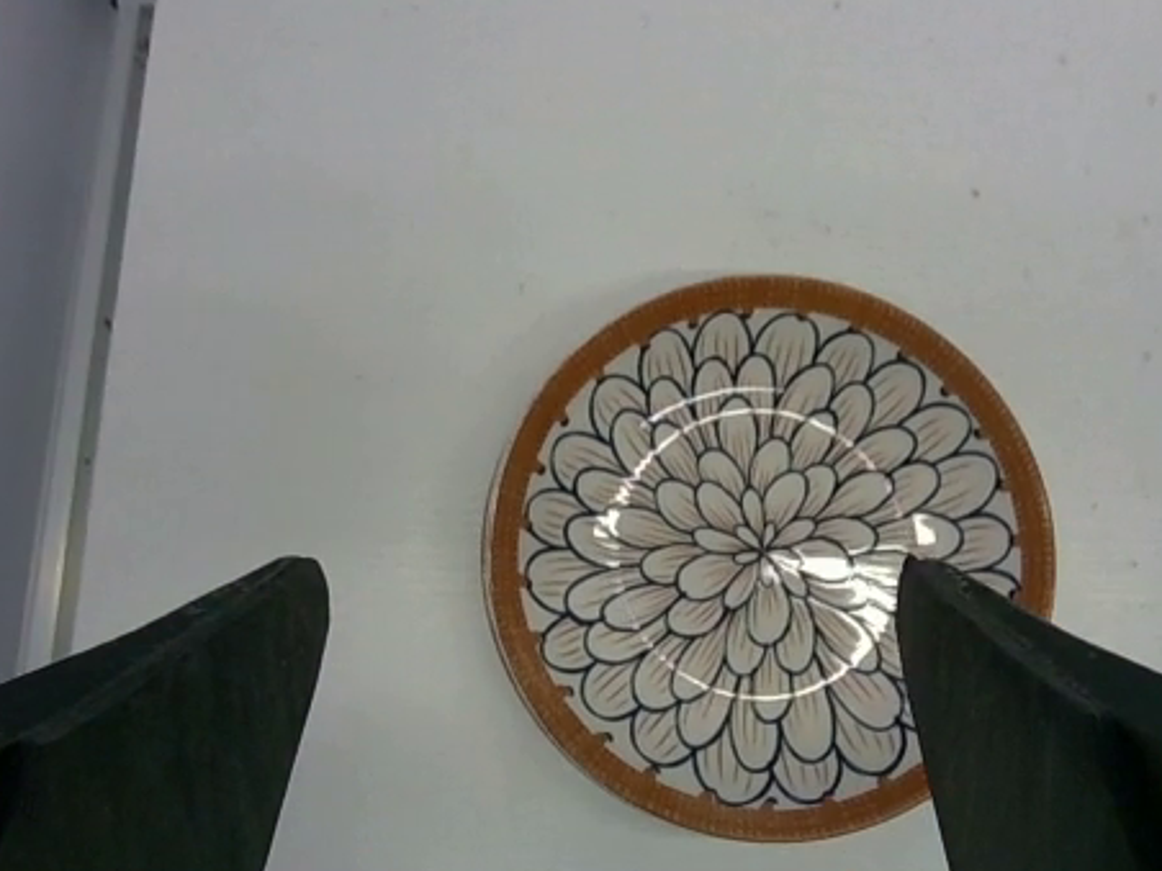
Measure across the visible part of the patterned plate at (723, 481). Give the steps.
True size ~ 20.3 cm
Edge pixels: (607, 787), (912, 320)
Size in the image = sqrt((912 - 607)**2 + (787 - 320)**2) = 558 px
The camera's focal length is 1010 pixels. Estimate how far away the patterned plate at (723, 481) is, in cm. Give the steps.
Distance from the camera = focal length * true size / size in the image = 1010 * 20.3 / 558 = 36.7 cm
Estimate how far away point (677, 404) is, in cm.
38.7
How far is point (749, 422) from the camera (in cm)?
39.3
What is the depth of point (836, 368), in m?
0.39
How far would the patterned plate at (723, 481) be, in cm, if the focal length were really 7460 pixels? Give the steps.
Distance from the camera = focal length * true size / size in the image = 7460 * 20.3 / 558 = 271.4 cm
